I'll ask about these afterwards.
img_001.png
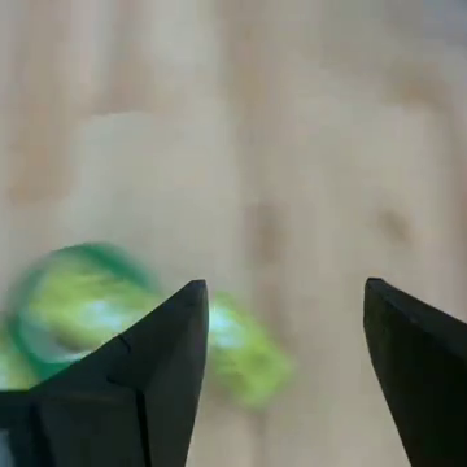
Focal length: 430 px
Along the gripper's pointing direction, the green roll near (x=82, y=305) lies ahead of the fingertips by 58 mm.
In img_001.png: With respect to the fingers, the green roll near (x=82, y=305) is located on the left.
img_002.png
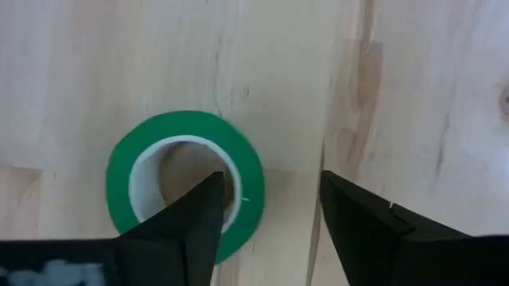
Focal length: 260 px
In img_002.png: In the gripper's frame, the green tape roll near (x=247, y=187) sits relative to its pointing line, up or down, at 6 mm up.
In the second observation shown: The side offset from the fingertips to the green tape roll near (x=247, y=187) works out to 13 mm to the left.
